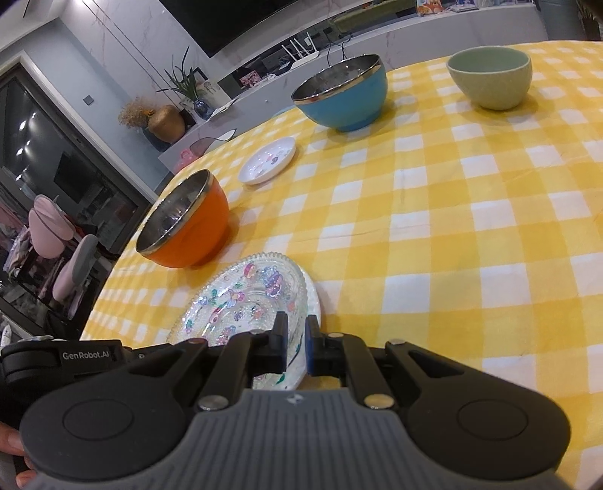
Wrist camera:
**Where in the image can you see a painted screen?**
No painted screen visible

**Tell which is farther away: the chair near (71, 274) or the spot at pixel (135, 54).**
The spot at pixel (135, 54)

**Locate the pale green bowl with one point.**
(494, 83)

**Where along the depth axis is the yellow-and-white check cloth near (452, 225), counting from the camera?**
Approximately 0.172 m

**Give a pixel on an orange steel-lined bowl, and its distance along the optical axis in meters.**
(196, 234), 0.274 m

